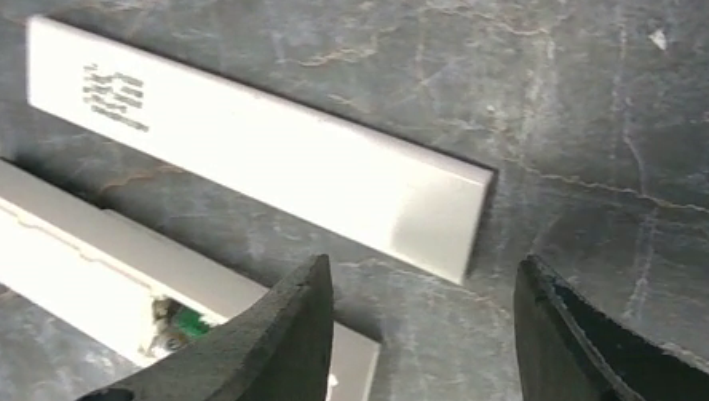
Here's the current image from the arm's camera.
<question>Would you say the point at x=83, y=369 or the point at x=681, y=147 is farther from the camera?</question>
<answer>the point at x=83, y=369</answer>
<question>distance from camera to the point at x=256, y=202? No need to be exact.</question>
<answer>around 8 in</answer>
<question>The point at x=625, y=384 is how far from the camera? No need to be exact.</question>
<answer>around 3 in</answer>
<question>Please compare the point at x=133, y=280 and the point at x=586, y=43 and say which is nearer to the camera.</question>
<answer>the point at x=586, y=43</answer>
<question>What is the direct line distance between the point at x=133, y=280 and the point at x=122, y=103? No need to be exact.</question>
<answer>around 2 in</answer>
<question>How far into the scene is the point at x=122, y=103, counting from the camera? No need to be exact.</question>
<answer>around 8 in</answer>
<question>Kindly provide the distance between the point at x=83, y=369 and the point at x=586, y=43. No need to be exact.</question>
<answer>around 8 in</answer>
